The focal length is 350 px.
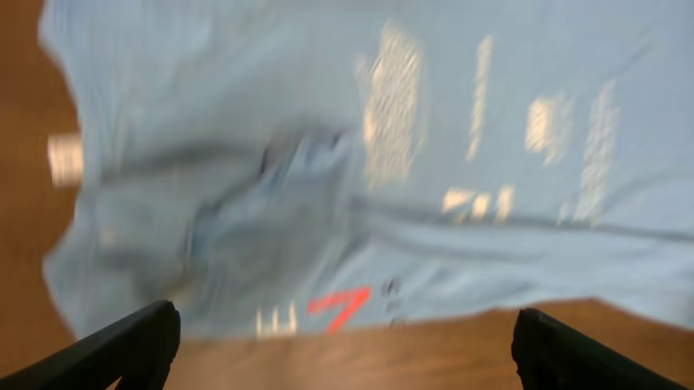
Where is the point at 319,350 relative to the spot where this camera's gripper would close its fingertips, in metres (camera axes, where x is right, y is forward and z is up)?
(-0.025, 0.216, -0.104)

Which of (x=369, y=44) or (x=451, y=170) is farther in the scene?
(x=451, y=170)

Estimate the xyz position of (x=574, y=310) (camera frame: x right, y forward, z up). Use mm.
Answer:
(223, 345, -113)

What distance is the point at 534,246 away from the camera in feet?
1.08

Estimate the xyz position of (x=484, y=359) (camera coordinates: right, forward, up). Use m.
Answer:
(0.131, 0.337, -0.157)

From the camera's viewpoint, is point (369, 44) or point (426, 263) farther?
point (426, 263)

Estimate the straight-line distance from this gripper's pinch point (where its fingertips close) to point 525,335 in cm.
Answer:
4.7

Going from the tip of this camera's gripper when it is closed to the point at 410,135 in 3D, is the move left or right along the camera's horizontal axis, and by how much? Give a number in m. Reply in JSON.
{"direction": "right", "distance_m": 0.053}

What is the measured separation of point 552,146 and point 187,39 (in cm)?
32.0

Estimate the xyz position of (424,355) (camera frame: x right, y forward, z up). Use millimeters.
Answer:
(71, 327, -149)

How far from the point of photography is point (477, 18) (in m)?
0.29

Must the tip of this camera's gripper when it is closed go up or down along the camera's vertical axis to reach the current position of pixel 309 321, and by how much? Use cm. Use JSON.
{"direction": "down", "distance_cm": 7.6}

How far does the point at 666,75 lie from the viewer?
32.5 cm

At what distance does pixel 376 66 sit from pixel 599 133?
0.22 metres

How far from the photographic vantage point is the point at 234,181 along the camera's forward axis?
282 millimetres

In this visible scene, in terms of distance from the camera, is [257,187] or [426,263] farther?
[426,263]

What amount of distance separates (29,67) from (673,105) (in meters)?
0.54

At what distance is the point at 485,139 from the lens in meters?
0.31

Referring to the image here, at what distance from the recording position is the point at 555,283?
337mm

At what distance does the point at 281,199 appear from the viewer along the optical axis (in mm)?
289

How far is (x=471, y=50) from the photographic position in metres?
0.29

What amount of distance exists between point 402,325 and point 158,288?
21.1 centimetres

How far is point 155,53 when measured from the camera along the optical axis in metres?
0.26

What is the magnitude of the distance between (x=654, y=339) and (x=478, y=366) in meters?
0.20

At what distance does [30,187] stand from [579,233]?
1.530ft
